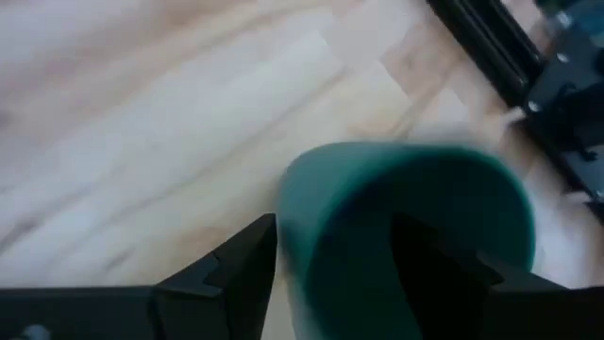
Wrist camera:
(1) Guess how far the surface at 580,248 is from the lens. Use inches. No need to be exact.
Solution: 11
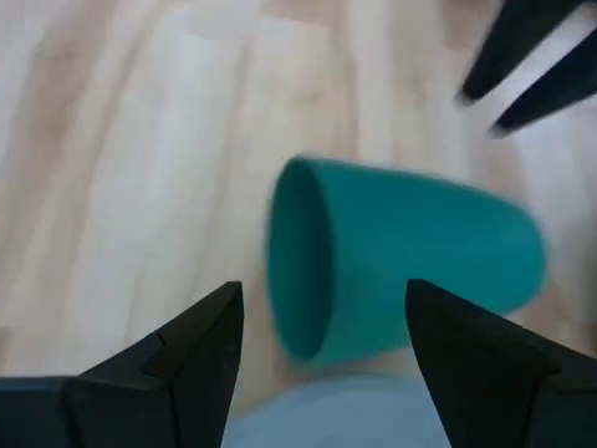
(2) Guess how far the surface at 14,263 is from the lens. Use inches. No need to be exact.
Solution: 7
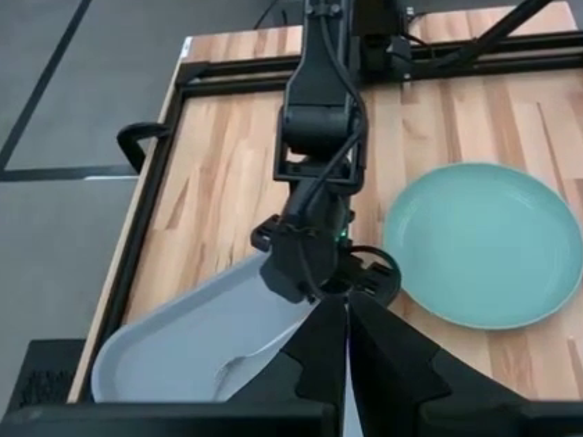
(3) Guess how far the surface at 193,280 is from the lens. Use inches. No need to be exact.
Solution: 26
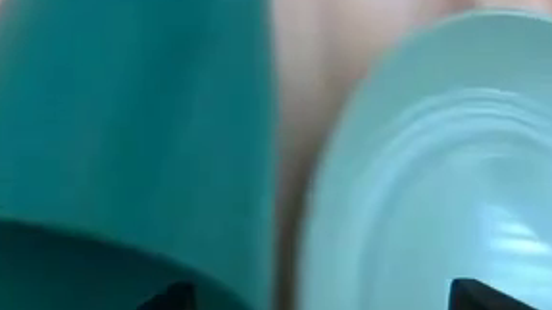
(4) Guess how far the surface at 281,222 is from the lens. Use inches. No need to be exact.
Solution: 8
